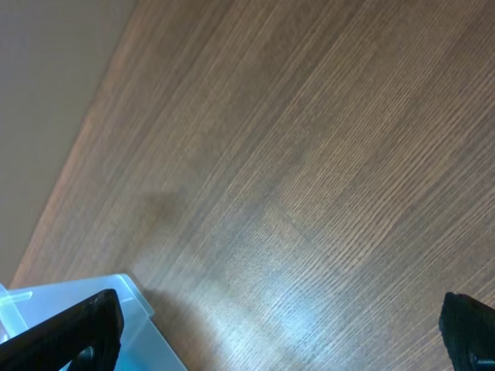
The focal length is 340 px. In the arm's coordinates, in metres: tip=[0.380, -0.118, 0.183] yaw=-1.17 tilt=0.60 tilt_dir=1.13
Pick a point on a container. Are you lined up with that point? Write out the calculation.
Container: at (5, 310)
Spot straight below the gripper: (391, 229)
Gap right in the image ≈ -0.300 m
Gap up in the image ≈ -0.073 m
Image right, in the arm's axes = (cos(yaw), sin(yaw)) = (cos(-1.17), sin(-1.17)) = (0.390, -0.921)
Image up, in the arm's axes = (-sin(yaw), cos(yaw)) = (0.921, 0.390)
Move = gap right × image right + gap up × image up = -0.300 × (0.390, -0.921) + (-0.073) × (0.921, 0.390) = (-0.184, 0.248) m
New position = tip + move = (0.380, -0.118) + (-0.184, 0.248) = (0.196, 0.130) m
Length of the move = √((-0.184)² + 0.248²) = 0.309 m
Lined up (within 0.02 m)? 0.309 ≥ 0.02, so no
